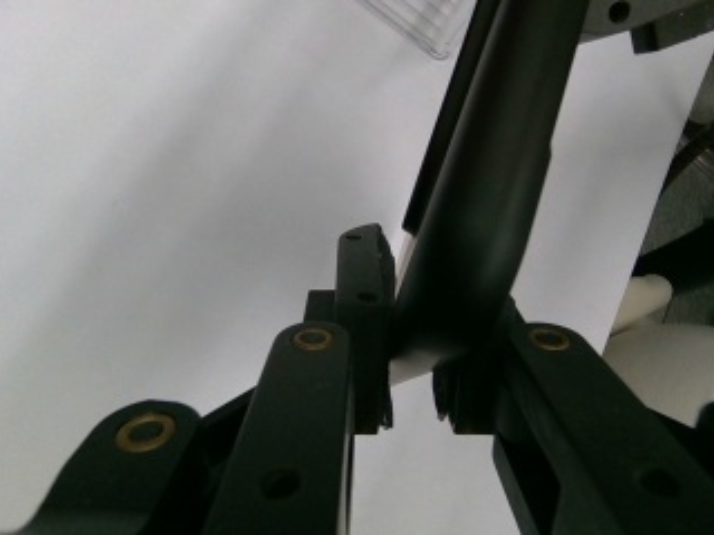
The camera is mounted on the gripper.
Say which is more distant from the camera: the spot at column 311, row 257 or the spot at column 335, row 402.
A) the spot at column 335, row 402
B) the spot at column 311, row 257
B)

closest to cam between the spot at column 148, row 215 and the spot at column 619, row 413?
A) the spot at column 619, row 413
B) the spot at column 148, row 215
A)

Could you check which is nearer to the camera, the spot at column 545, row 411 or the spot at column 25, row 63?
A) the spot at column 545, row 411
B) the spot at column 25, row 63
A)

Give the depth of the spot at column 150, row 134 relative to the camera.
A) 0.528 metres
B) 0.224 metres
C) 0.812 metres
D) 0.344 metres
B)

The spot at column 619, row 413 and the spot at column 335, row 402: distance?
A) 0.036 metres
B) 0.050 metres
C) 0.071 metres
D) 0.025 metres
A)

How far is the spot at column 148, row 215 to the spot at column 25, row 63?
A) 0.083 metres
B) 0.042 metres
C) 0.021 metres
A)

